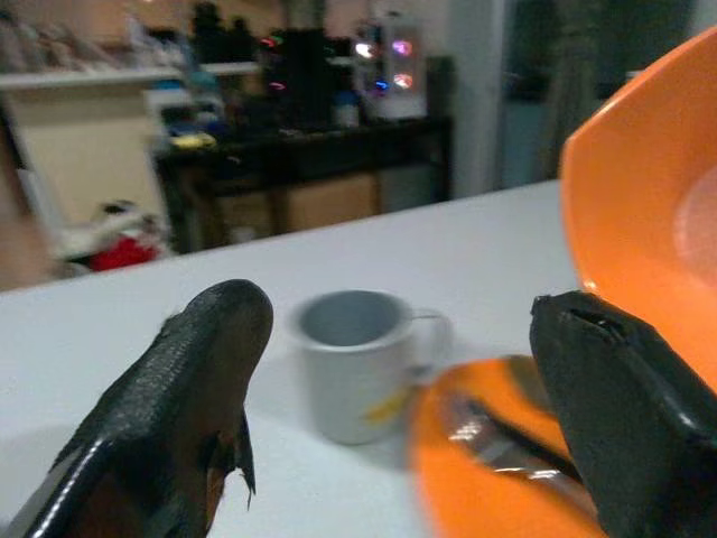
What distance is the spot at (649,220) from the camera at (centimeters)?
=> 23.1 centimetres
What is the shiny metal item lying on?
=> The shiny metal item is lying on an orange plate-like object.
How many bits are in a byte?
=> Eight bits
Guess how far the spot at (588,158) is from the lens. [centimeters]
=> 22.1 centimetres
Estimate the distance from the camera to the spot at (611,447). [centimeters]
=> 7.2 centimetres
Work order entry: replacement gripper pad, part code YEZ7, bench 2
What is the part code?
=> YEZ7
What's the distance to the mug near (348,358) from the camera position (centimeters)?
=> 28.2 centimetres
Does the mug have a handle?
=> Yes, the mug has a handle.
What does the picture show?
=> Two dark gripper fingers reach over a white table with a grey mug and orange dishware, with a cluttered, blurry room behind.
